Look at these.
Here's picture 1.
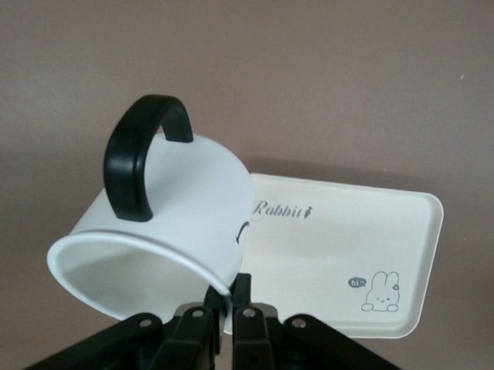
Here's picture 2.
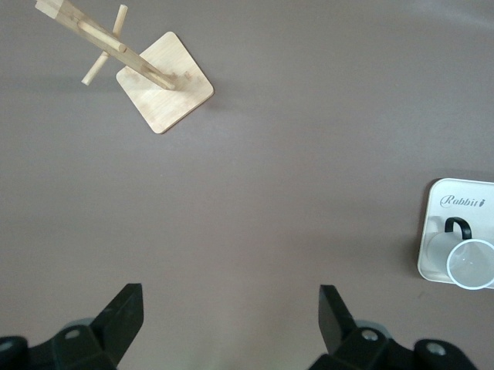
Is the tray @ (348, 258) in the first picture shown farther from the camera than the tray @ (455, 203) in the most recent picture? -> No
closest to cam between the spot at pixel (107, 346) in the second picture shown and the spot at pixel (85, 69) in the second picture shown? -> spot at pixel (107, 346) in the second picture shown
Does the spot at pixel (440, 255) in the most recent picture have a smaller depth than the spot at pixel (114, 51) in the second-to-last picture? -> No
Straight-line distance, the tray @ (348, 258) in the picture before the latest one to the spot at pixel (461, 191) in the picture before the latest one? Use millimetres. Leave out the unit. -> 192
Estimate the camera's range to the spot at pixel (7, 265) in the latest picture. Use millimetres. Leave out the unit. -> 720
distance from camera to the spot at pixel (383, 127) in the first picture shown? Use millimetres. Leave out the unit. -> 394
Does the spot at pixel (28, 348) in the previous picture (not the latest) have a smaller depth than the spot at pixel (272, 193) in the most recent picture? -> Yes
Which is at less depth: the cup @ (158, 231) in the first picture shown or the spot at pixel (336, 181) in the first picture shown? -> cup @ (158, 231) in the first picture shown
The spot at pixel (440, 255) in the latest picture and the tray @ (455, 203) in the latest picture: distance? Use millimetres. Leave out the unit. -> 119
